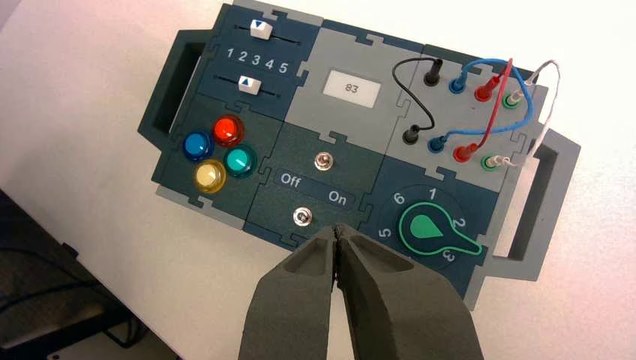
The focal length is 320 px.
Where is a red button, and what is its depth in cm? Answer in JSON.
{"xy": [228, 131], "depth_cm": 30.4}
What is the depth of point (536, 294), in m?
0.287
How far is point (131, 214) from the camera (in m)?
0.400
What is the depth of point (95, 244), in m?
0.406
